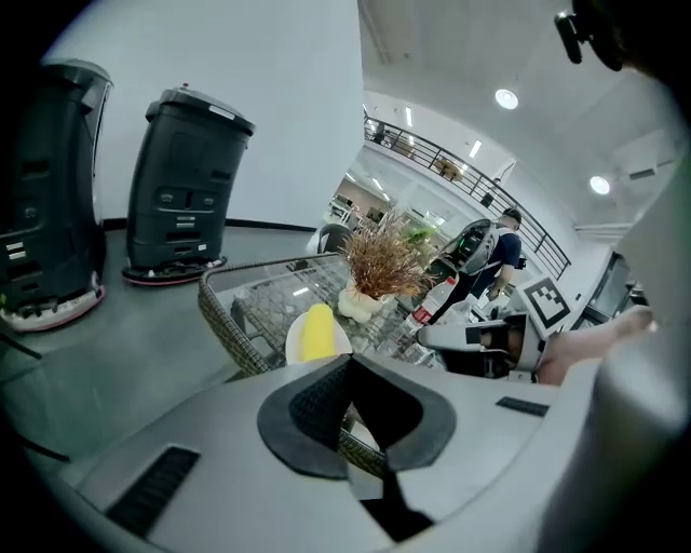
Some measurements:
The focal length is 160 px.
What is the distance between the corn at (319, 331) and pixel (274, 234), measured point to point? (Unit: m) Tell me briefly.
That's roughly 2.19 metres.
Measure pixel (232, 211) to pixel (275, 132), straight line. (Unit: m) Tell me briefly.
About 0.98 metres apart.
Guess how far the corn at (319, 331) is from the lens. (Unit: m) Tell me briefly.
That's 0.26 metres.
